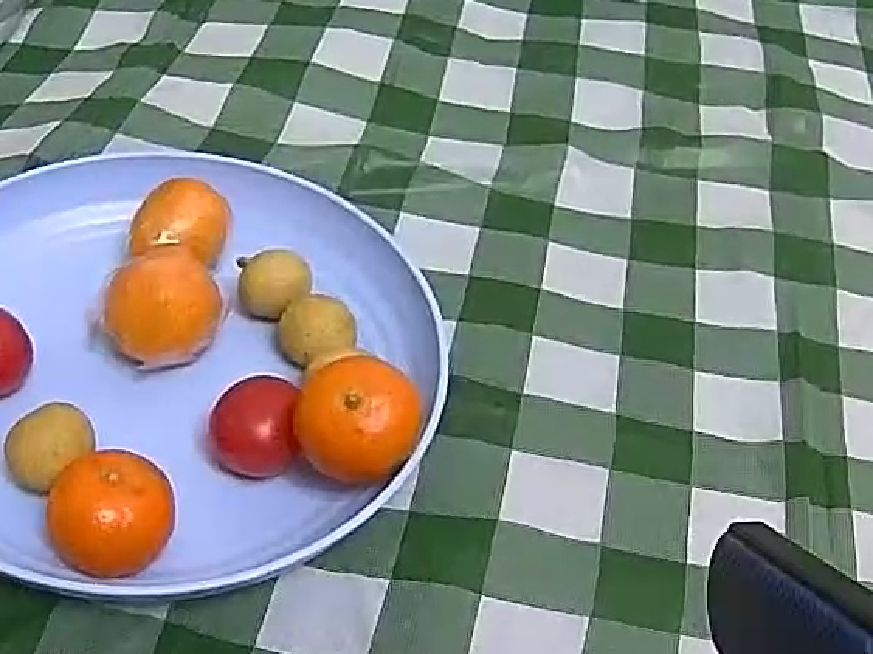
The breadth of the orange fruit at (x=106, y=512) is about 3.7 cm.
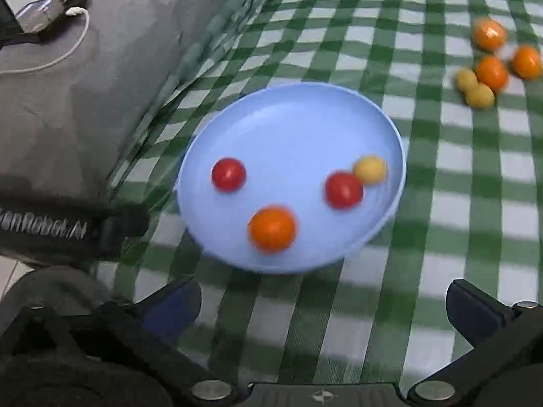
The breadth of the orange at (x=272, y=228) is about 3.6 cm.
